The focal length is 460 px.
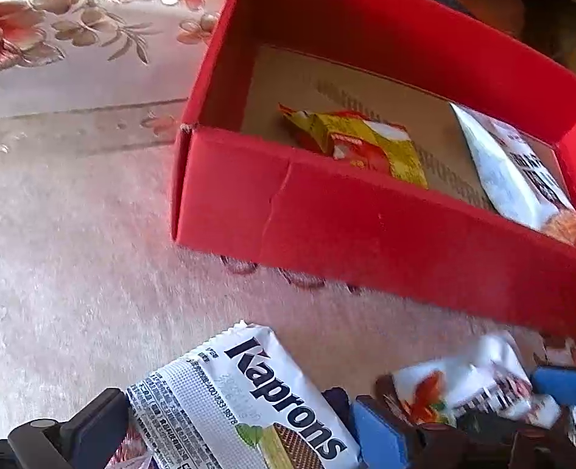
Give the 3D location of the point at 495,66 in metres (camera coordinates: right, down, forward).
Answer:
(0.148, -0.122, 0.284)

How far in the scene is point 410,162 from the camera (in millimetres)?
220

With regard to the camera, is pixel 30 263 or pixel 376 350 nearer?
pixel 30 263

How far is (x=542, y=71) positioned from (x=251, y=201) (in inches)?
10.21

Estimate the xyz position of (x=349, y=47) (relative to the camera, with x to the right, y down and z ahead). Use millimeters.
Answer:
(43, -127, 288)

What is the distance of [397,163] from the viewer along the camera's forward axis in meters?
0.21

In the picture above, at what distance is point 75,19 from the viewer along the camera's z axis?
261 mm

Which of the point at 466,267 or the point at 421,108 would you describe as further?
the point at 421,108

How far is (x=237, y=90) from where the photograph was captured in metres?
0.23

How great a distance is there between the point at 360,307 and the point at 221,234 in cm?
7.0

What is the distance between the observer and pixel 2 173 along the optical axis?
7.19 inches

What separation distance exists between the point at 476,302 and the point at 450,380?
0.04 meters

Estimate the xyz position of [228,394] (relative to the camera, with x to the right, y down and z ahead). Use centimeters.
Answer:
(-1.9, 5.1, 13.8)

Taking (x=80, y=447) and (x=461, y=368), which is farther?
(x=461, y=368)

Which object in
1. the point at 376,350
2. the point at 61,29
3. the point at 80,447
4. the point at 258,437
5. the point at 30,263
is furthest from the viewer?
the point at 61,29

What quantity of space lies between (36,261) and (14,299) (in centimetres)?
1.8

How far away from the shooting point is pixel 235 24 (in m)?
0.20

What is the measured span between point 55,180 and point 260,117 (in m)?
0.11

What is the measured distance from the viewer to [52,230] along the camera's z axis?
176 millimetres

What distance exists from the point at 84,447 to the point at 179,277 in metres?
0.09

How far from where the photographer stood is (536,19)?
1.668 feet

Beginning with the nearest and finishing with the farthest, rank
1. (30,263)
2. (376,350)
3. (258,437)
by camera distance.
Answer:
(258,437) → (30,263) → (376,350)

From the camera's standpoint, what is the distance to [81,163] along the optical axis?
0.20m
